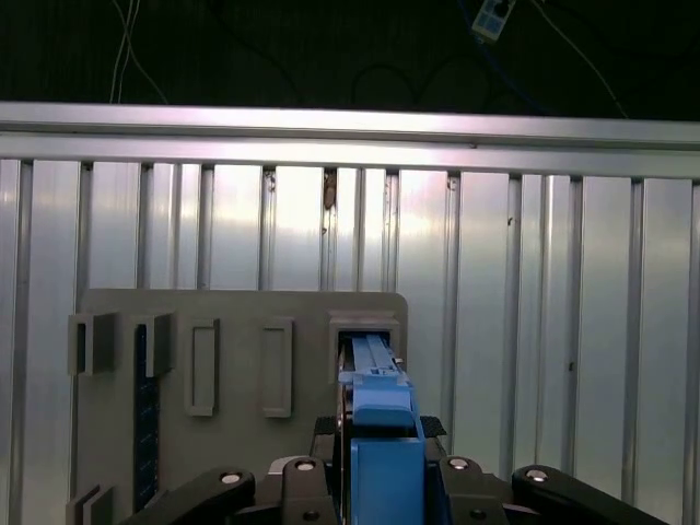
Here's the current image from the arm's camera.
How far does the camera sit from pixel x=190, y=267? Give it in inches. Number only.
11.1

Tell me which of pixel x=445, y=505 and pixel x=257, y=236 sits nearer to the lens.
pixel x=445, y=505

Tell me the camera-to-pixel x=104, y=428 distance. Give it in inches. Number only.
10.7

